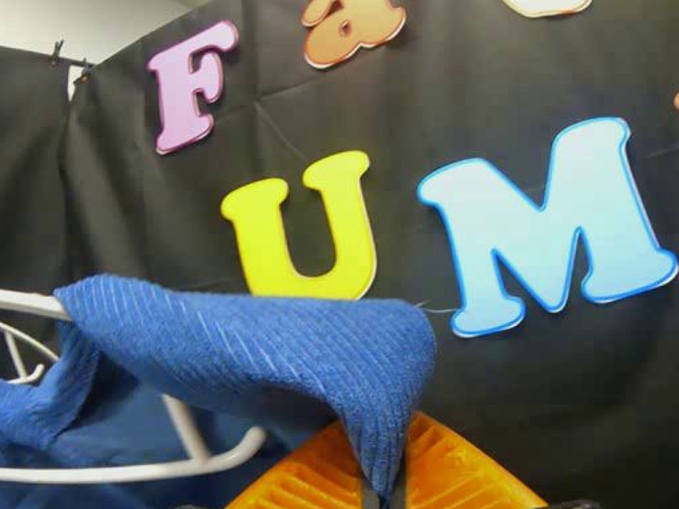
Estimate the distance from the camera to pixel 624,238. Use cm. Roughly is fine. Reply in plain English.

The distance between the camera and pixel 624,238 comes out to 58 centimeters.

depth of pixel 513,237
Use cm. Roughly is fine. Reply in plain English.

Pixel 513,237 lies at roughly 65 centimeters from the camera.

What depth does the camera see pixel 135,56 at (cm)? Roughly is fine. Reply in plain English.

From the viewpoint of this photo, pixel 135,56 is 95 centimeters away.

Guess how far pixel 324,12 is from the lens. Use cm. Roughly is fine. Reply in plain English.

The camera sees pixel 324,12 at a depth of 78 centimeters.

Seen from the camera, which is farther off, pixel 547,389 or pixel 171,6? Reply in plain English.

Between pixel 547,389 and pixel 171,6, the greater distance from the camera belongs to pixel 171,6.

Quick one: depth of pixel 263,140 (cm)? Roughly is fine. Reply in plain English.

From the viewpoint of this photo, pixel 263,140 is 85 centimeters away.

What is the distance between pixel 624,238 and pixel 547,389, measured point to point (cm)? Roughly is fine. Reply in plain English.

Measured in 3D, the distance from pixel 624,238 to pixel 547,389 is 31 centimeters.

